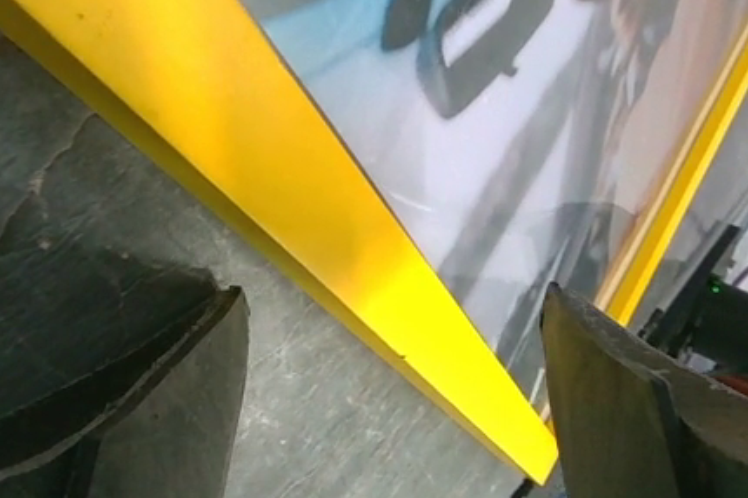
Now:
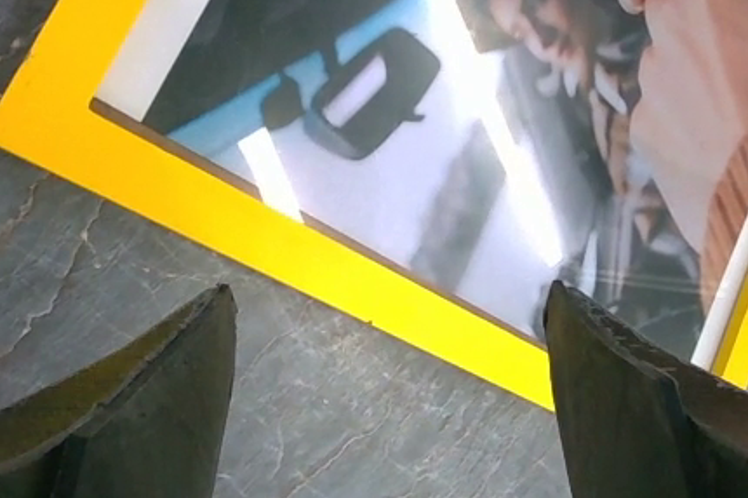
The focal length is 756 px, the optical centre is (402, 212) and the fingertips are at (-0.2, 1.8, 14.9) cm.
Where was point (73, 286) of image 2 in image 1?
out of view
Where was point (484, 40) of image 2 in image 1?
out of view
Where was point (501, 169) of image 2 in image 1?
[543, 155]
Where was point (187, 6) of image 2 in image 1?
out of view
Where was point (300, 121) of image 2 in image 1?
[417, 44]
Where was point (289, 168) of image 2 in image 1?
[387, 116]
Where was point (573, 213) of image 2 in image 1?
[564, 214]
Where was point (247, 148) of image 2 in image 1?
[353, 74]
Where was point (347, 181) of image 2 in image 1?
[430, 148]
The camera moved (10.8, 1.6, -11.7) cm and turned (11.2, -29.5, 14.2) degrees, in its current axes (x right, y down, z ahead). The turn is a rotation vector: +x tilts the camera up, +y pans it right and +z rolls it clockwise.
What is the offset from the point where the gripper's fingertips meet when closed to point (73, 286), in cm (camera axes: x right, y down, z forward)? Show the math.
Same point in image 1: out of view, so can't triangulate
Estimated depth ≈ 23.2 cm
Right of the camera = (x − centre x) × depth / focal length = (73 − 402) × 23.2 / 756 = -10.1 cm
Down from the camera = (y − centre y) × depth / focal length = (286 − 212) × 23.2 / 756 = 2.3 cm
From the fingertips = (right, down, depth) − fingertips = (-10.1, 2.3, 23.2) − (-0.2, 1.8, 14.9) = (-9.9, 0.5, 8.3) cm
Between the fingers? no
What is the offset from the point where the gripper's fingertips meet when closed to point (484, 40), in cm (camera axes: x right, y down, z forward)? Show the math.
Same point in image 1: out of view, so can't triangulate
Estimated depth ≈ 28.8 cm
Right of the camera = (x − centre x) × depth / focal length = (484 − 402) × 28.8 / 756 = 3.1 cm
Down from the camera = (y − centre y) × depth / focal length = (40 − 212) × 28.8 / 756 = -6.6 cm
From the fingertips = (right, down, depth) − fingertips = (3.1, -6.6, 28.8) − (-0.2, 1.8, 14.9) = (3.3, -8.4, 13.9) cm
Between the fingers? no
